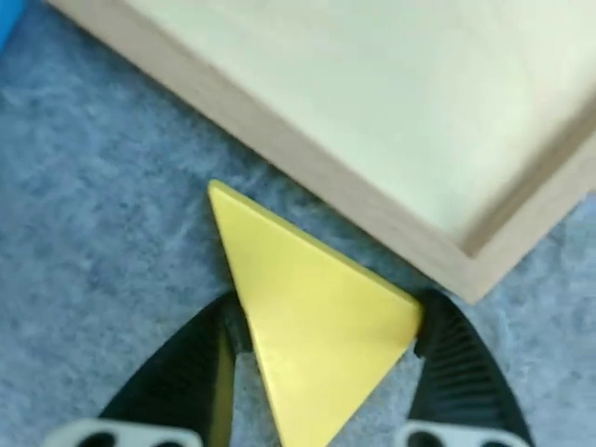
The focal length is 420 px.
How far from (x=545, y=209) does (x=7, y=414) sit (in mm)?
167

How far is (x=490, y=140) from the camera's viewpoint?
9.9 cm

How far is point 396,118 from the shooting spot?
0.097 meters

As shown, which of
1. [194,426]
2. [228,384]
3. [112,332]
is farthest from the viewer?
[112,332]

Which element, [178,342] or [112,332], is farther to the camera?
[112,332]

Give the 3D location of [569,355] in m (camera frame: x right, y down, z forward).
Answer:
(0.076, 0.038, 0.123)

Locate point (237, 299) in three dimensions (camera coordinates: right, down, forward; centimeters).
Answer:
(-1.8, 1.9, 10.8)

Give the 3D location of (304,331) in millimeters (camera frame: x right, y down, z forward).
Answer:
(-1, 28, 109)

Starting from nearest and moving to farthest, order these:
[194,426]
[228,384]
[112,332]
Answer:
[194,426] < [228,384] < [112,332]

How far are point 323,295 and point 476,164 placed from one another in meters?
0.049

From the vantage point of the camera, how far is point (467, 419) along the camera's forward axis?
0.079m

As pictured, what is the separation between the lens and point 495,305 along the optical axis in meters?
0.117

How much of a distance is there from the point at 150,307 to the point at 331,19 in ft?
0.285

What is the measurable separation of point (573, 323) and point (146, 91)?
0.422 ft

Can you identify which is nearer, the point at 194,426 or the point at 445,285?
the point at 194,426

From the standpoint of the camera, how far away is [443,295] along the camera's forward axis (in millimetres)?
113

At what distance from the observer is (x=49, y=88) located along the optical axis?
9.7 cm

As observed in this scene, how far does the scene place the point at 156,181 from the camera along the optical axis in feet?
0.343

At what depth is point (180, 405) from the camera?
7.9 cm

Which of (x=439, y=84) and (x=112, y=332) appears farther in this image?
(x=112, y=332)

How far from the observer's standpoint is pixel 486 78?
95 mm

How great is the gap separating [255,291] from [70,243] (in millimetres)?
50

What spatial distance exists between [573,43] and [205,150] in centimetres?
8.6
